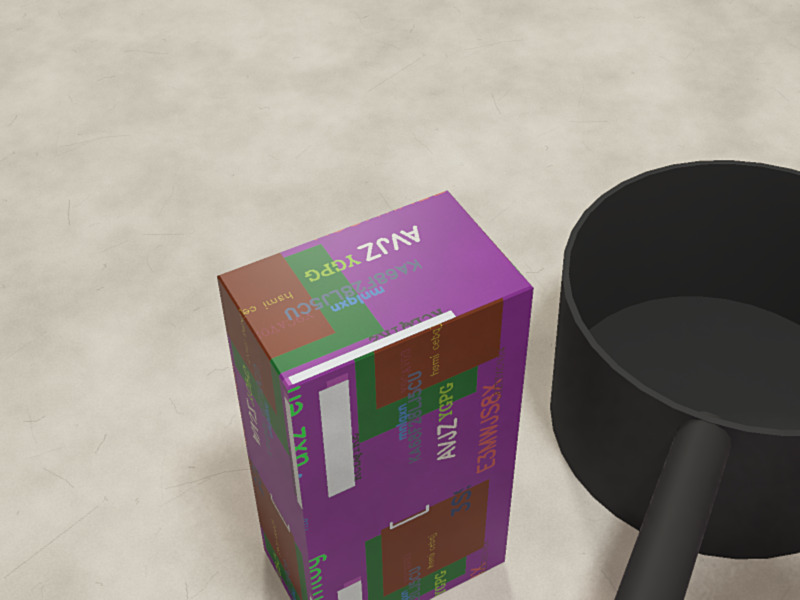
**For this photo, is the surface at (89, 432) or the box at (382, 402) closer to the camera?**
box at (382, 402)

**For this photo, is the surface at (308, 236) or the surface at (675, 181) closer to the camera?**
surface at (675, 181)

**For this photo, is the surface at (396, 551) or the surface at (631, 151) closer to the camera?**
surface at (396, 551)

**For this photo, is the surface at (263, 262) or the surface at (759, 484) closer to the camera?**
surface at (263, 262)

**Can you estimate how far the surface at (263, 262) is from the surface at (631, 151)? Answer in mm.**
383

